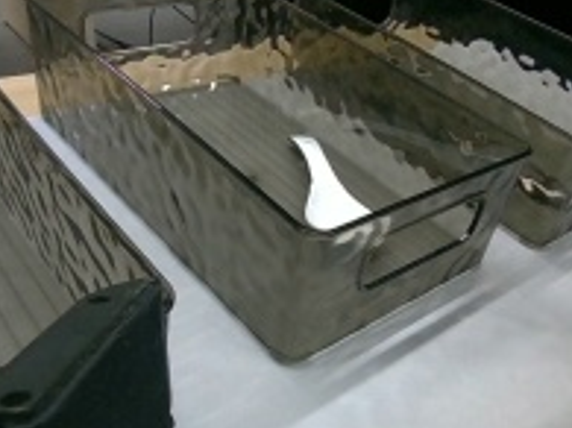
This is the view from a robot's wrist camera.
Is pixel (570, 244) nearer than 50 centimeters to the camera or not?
yes
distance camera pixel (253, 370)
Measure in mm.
It's roughly 275 millimeters from the lens.
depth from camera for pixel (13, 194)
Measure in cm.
Pixel (13, 194) sits about 31.9 centimeters away.
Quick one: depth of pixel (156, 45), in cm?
45.6 centimeters or so.
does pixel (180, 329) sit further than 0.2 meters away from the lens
yes
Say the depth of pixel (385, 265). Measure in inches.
13.1 inches.
